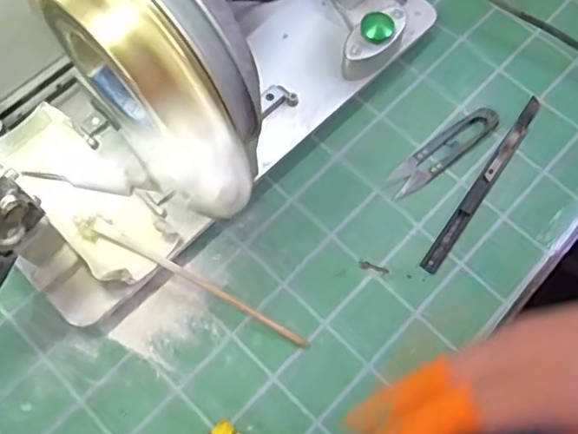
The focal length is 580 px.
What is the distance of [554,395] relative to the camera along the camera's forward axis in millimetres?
263

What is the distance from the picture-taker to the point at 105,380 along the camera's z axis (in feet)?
1.216

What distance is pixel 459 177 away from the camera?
422 millimetres

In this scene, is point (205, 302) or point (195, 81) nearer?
point (195, 81)

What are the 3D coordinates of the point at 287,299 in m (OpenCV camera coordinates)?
(-0.001, 0.055, 0.390)

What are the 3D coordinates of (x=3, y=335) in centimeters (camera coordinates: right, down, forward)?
(-18.7, 7.7, 38.1)

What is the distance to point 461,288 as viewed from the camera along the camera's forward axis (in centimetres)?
39.4

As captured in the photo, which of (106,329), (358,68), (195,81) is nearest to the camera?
(195,81)

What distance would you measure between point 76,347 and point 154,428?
0.074 m

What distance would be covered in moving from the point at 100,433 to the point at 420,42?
0.360 meters

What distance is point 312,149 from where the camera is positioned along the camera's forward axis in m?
0.431

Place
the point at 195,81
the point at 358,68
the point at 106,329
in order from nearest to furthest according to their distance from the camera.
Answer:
the point at 195,81 → the point at 106,329 → the point at 358,68

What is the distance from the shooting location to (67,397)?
366 millimetres

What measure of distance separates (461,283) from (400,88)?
0.157 meters

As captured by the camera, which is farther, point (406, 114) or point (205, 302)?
point (406, 114)

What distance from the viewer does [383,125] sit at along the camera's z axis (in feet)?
1.434

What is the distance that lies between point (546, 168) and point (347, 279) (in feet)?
0.553

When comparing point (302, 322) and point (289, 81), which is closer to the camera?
point (302, 322)

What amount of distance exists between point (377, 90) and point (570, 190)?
0.520ft

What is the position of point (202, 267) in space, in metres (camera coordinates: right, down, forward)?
(-0.059, 0.035, 0.397)

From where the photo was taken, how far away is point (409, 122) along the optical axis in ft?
1.444

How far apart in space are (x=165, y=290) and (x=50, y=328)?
0.078 meters

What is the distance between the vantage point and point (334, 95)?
0.421 m
